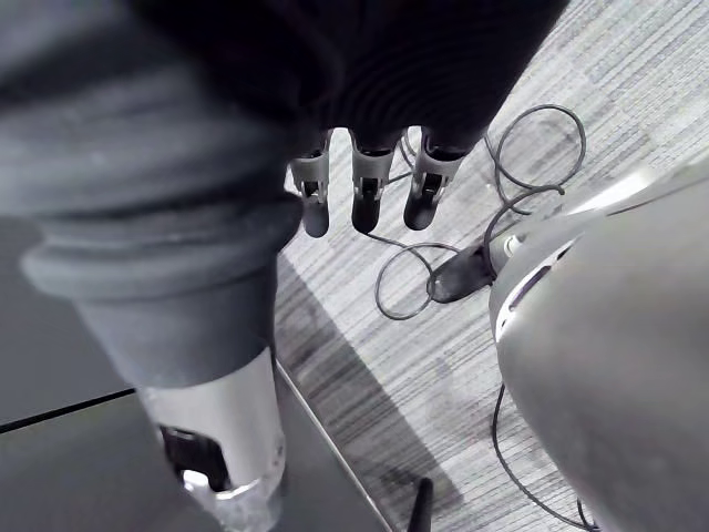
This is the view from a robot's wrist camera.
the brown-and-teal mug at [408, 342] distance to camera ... no brown-and-teal mug visible
depth to the striped floor at [464, 367] ... 55 cm
